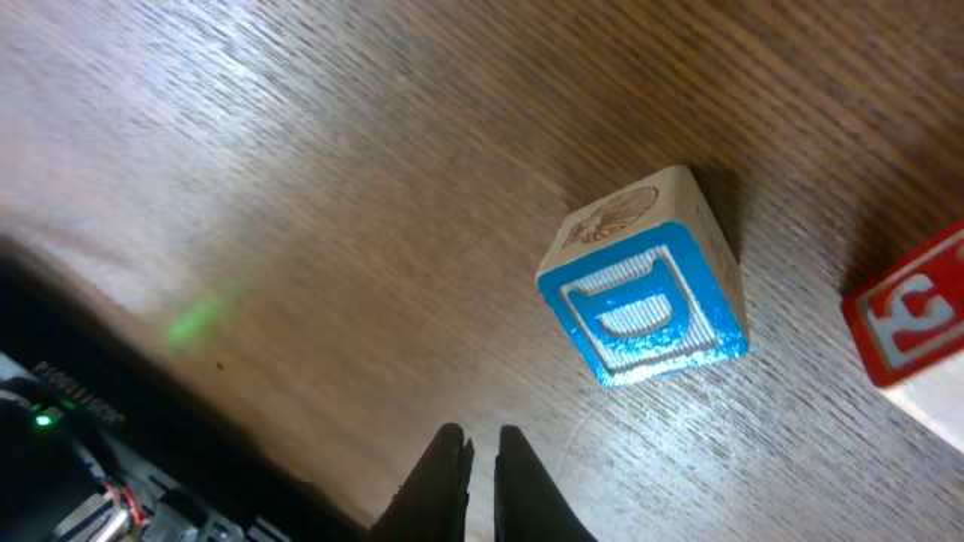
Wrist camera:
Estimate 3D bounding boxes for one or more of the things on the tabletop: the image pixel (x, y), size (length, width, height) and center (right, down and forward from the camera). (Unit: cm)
- blue wooden letter block: [643, 282]; [3.1, 3.1, 3.0]; [3.4, -0.1, 10.2] cm

